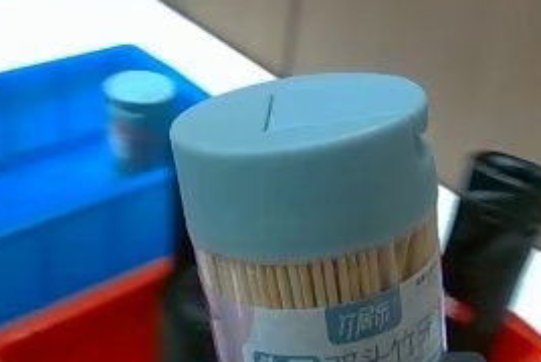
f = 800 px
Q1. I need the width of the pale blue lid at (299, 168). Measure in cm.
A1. Approx. 4.2 centimetres

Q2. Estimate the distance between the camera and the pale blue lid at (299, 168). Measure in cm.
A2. Approx. 12.1 centimetres

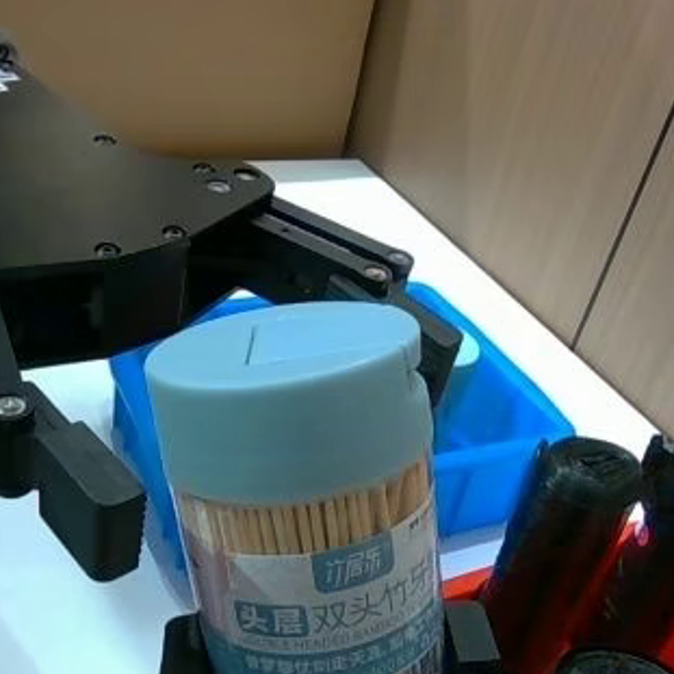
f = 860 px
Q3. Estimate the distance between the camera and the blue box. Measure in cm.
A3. Approx. 54.7 centimetres

